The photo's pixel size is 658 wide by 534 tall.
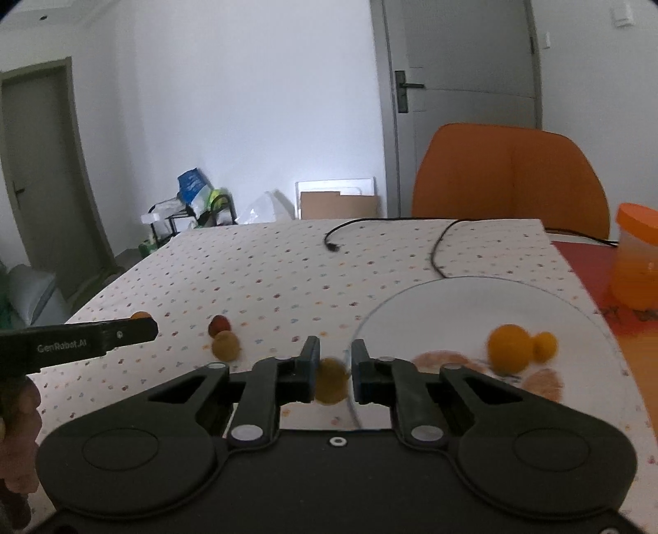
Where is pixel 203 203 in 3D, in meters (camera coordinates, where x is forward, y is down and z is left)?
(1.755, -0.434, 0.840)

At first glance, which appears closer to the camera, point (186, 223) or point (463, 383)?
point (463, 383)

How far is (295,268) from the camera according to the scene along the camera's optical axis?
0.39 metres

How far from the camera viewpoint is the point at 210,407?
0.232ft

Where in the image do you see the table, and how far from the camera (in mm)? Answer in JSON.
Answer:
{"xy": [288, 263], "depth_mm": 411}

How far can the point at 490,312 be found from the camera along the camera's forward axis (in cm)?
24.9

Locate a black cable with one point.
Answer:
[433, 257]

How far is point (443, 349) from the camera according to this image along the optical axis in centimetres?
23.4

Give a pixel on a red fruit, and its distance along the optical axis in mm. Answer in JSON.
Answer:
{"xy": [219, 325], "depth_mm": 280}

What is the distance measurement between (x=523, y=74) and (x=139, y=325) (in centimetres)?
180.6

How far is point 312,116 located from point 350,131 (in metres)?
0.23

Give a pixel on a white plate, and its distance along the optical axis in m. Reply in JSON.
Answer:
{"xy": [452, 304], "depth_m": 0.258}

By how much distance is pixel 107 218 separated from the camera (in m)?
2.22

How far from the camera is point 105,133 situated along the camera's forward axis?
1.78 m

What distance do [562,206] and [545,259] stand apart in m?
0.32

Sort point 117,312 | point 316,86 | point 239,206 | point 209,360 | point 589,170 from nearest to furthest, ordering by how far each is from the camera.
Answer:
point 209,360 → point 117,312 → point 589,170 → point 316,86 → point 239,206

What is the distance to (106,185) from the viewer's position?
80.20 inches

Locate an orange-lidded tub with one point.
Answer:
[636, 255]

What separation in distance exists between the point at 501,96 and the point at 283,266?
153.2 centimetres

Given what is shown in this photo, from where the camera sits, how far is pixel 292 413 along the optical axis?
20.7 cm

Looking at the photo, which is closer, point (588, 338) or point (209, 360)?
point (588, 338)

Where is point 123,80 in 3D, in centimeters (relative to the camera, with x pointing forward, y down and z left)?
(154.4, -145.9, 163.0)
